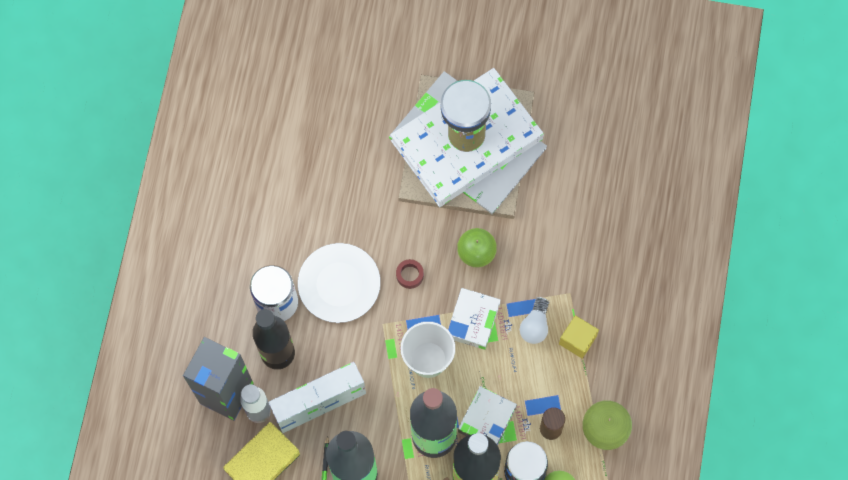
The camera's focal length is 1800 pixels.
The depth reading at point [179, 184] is 3.22m.
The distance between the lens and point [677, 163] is 3.22m.
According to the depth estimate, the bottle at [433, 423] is 2.85m from the camera.
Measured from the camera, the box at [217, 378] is 2.89m away.
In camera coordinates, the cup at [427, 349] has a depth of 3.11m.
